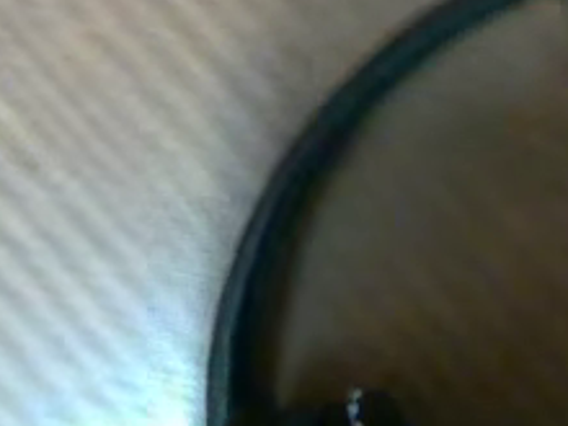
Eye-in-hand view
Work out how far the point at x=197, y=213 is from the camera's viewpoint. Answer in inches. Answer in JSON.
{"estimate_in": 4}
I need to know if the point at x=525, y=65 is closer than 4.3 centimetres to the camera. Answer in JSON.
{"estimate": false}
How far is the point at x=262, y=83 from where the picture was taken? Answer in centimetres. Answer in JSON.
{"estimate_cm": 11}
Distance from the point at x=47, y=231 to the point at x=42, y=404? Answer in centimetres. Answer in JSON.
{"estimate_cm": 2}
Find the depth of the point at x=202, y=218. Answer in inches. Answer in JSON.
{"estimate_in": 4}
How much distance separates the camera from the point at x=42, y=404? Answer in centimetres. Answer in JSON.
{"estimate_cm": 12}
